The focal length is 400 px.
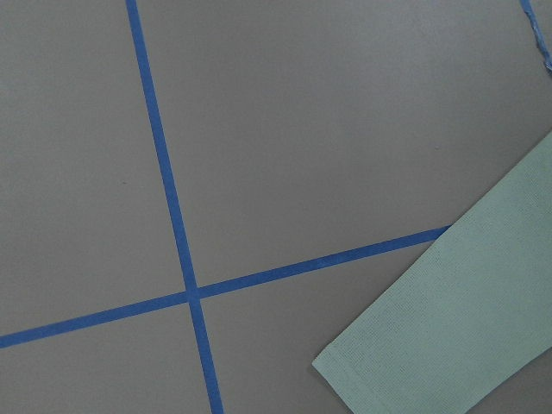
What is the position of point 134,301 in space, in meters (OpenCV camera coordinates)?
(-0.123, 0.080, 0.349)

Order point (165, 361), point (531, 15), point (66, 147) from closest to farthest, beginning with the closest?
point (165, 361), point (66, 147), point (531, 15)

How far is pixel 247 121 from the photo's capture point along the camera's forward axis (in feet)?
1.246

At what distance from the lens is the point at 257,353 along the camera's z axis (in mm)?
349

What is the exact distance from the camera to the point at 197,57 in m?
0.386

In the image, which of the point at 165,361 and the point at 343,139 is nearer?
the point at 165,361

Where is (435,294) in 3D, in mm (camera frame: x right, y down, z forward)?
(145, 77, 364)

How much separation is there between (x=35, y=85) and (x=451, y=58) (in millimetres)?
403

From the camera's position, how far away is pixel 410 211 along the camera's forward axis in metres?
0.376

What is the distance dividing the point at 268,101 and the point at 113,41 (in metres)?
0.159

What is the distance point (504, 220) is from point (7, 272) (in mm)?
453

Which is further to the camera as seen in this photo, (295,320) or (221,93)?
(221,93)

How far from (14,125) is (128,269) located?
0.171 meters

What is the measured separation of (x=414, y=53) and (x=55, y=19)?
352 mm

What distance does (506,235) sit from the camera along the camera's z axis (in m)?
0.377

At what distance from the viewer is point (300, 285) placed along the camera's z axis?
360mm

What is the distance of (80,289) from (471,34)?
0.449 m

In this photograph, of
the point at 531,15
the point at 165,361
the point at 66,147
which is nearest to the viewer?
the point at 165,361

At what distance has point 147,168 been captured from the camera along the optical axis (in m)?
0.367

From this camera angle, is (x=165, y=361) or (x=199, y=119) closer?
(x=165, y=361)

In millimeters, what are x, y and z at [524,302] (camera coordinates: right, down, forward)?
(229, 86, 369)

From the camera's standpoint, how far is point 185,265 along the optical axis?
357mm

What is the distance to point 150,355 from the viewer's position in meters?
0.343
